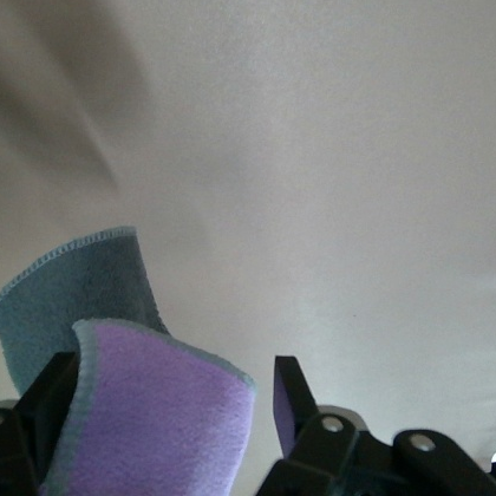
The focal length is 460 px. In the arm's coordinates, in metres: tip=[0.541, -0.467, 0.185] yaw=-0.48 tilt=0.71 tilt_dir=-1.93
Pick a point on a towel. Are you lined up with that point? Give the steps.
Towel: at (157, 424)
Spot straight below the gripper: (153, 111)
Offset right in the picture ≈ -0.006 m
Offset up in the picture ≈ 0.020 m (measured parallel to the ground, though from here the point appears below the landing spot)
Picture right, in the arm's axes = (cos(yaw), sin(yaw)) = (cos(-0.48), sin(-0.48)) = (0.887, -0.462)
Picture up, in the arm's axes = (-sin(yaw), cos(yaw)) = (0.462, 0.887)
Move = offset right × picture right + offset up × picture up = -0.006 × (0.887, -0.462) + 0.020 × (0.462, 0.887) = (0.004, 0.021) m
Goal = tip + move = (0.541, -0.467) + (0.004, 0.021) = (0.545, -0.446) m
Length of the move = √(0.004² + 0.021²) = 0.021 m
Lined up (within 0.02 m)? 0.021 ≥ 0.02, so no
